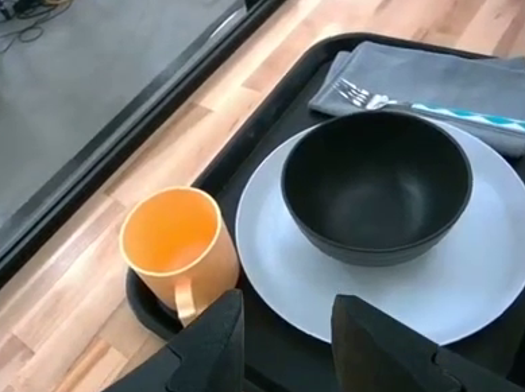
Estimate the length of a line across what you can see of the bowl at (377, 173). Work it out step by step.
Real size ~ 14.8 cm
Opposite edges: (282, 189), (471, 189)
Size in the image = 471 - 282 = 189 px
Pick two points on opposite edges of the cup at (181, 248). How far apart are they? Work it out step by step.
Real size ~ 8.4 cm
Opposite edges: (143, 280), (220, 217)
Size in the image = sqrt((220 - 143)**2 + (280 - 217)**2) = 99 px
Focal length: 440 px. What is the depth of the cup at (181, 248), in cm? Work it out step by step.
Distance = focal length * real size / size in the image = 440 * 8.4 / 99 = 37.3 cm
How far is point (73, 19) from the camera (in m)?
2.680
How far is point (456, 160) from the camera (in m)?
0.356
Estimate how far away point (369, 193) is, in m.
0.425
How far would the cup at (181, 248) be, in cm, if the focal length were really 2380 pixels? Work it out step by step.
Distance = focal length * real size / size in the image = 2380 * 8.4 / 99 = 201.9 cm
